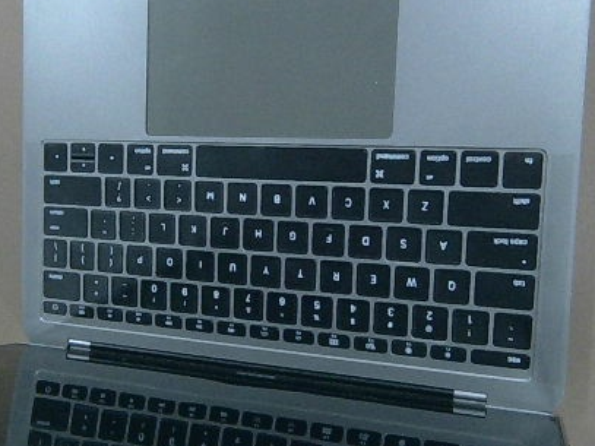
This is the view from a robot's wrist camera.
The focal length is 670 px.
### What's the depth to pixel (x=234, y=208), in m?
It's about 0.356 m away.

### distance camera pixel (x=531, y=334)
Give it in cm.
Somewhere near 31.2 cm.

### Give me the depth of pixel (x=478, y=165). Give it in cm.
Its depth is about 31.5 cm.

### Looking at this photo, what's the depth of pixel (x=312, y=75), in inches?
I'd say 13.4 in.

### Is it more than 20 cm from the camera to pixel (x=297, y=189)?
Yes

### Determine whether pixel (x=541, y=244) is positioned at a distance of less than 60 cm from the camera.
Yes

